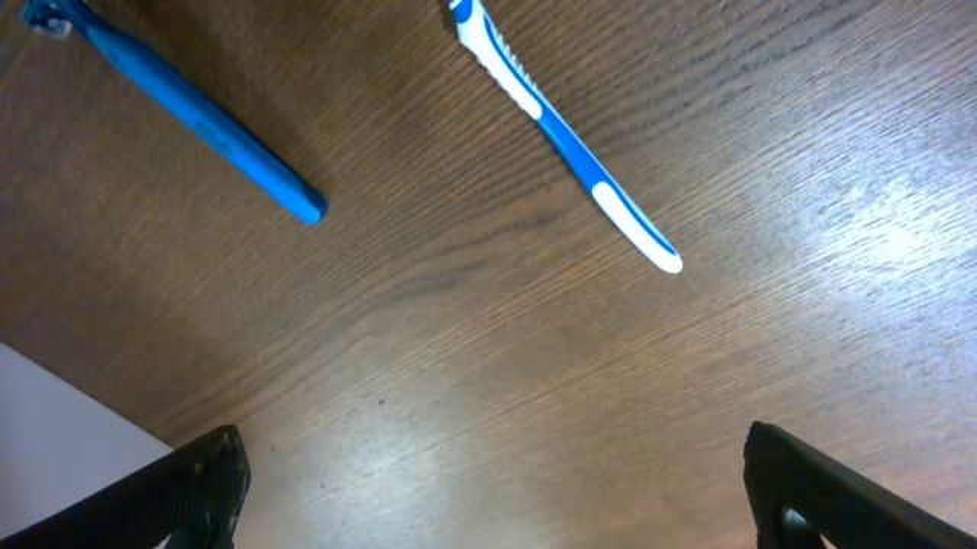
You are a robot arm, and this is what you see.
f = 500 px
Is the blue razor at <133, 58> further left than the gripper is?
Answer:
Yes.
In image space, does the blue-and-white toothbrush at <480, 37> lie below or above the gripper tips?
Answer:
In the image, the blue-and-white toothbrush at <480, 37> is above the gripper tips.
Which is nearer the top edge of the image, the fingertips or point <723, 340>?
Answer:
Point <723, 340> is nearer the top of the image than the fingertips.
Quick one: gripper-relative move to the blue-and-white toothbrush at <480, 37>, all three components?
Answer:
Head 0.2 cm left, 7.4 cm up and 9.8 cm forward.
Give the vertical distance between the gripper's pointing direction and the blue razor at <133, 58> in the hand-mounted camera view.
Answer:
Should be 6.8 cm up.
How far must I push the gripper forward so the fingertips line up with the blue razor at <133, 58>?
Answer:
The blue razor at <133, 58>: 10.4 cm.
